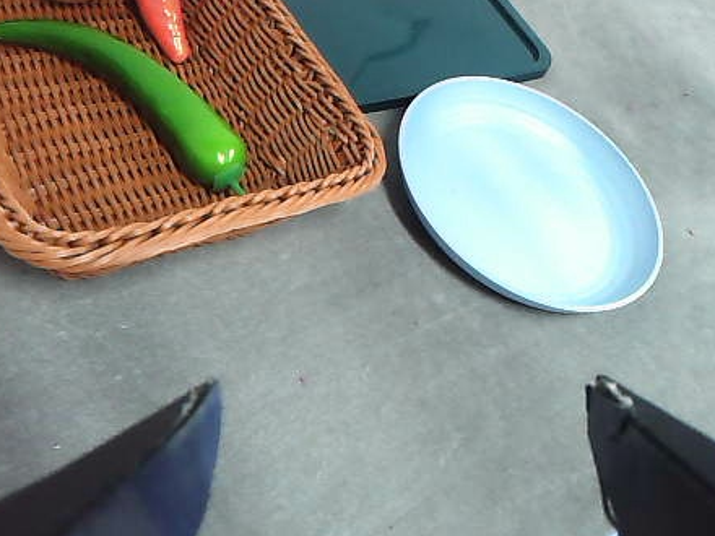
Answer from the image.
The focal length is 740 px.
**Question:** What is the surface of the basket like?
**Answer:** It has a woven wicker texture with a braided rim.

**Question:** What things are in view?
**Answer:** A brown basket holding a green pepper and a red pointed item, a light blue plate, a dark green board and two gripper fingers are in view on a grey surface.

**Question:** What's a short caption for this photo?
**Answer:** Tabletop seen between gripper fingers

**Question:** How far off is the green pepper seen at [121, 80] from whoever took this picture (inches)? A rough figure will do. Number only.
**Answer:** 16

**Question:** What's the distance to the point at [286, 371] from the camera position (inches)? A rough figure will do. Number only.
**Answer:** 15

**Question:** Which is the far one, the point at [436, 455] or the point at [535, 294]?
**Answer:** point at [535, 294]

